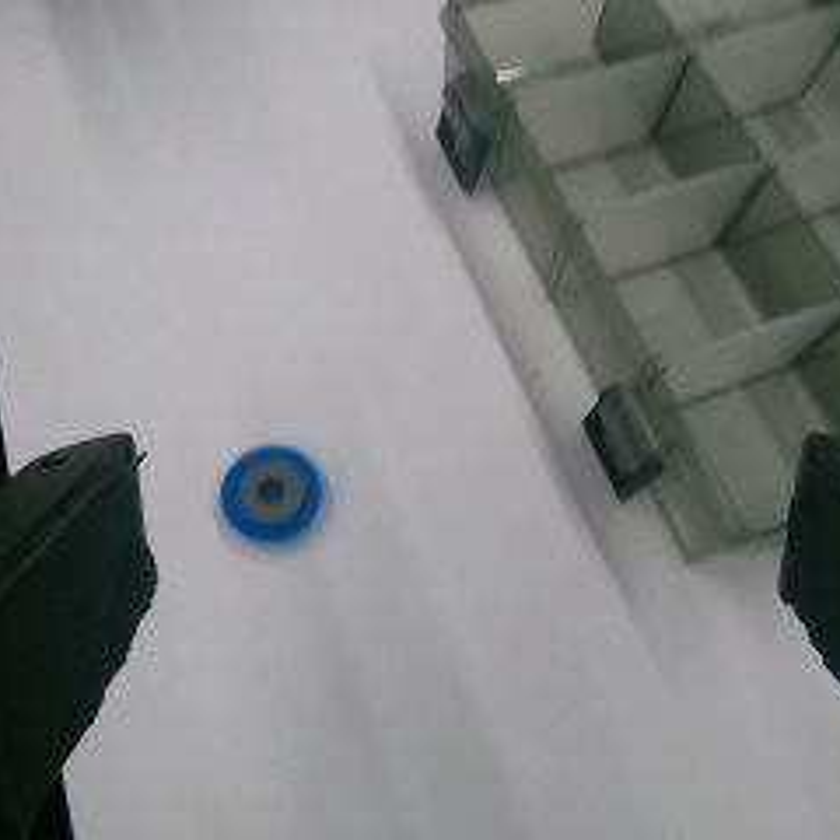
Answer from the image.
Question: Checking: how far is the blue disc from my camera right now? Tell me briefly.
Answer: The camera is 21.9 cm from the blue disc.

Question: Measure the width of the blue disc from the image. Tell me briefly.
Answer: Looks like 2.8 cm.

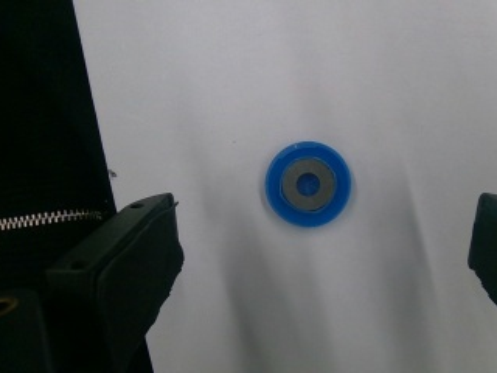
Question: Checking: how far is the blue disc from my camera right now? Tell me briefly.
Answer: The camera is 11.7 cm from the blue disc.

